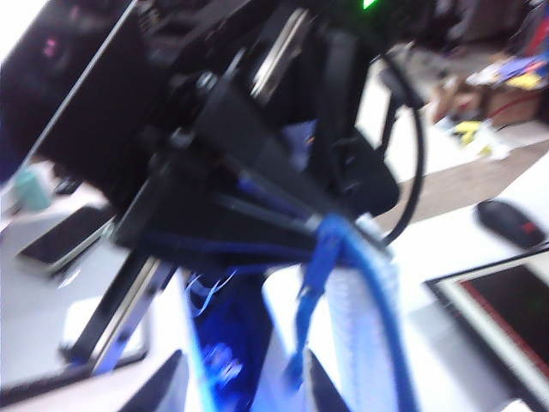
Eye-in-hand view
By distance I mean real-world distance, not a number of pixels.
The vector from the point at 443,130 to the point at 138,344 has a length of 2.616 m.
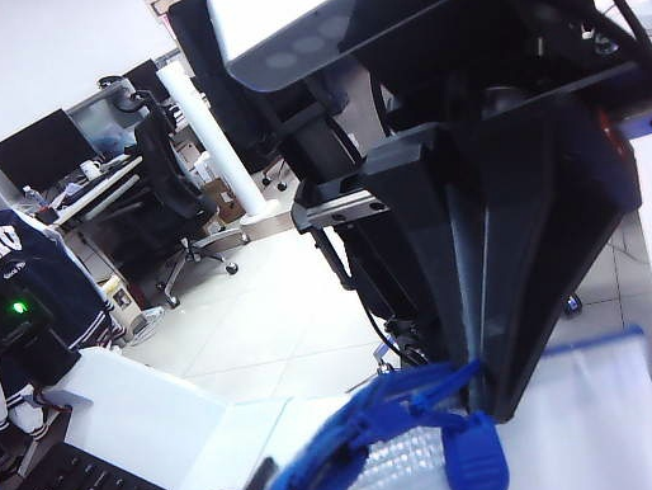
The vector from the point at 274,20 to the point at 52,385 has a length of 0.770 m.
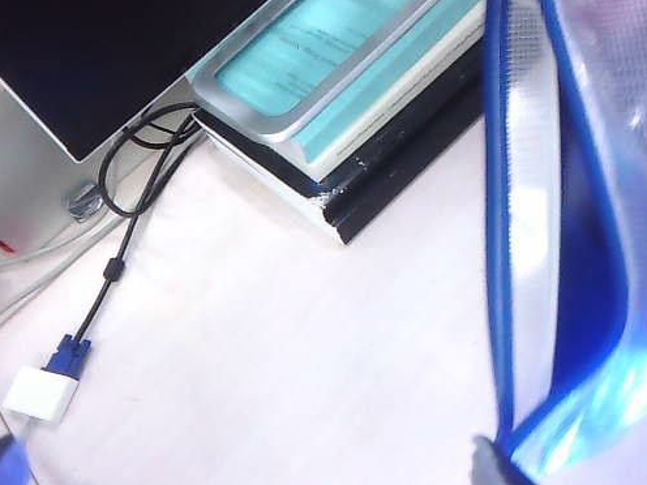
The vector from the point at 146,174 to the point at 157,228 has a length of 0.080 m.
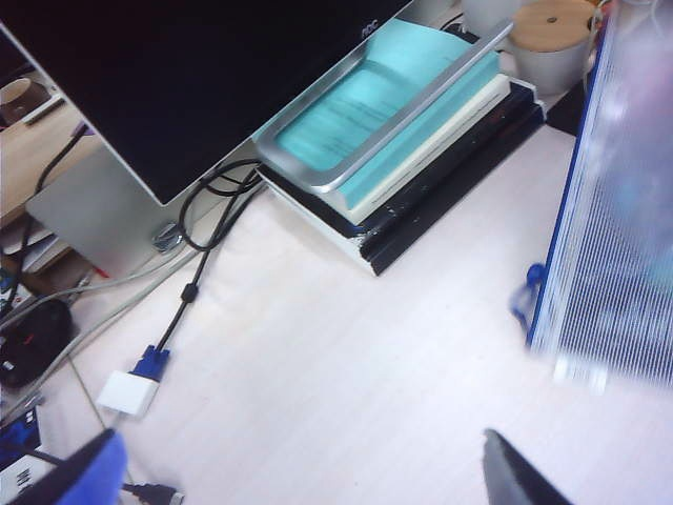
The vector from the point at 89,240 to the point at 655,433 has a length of 0.615 m.
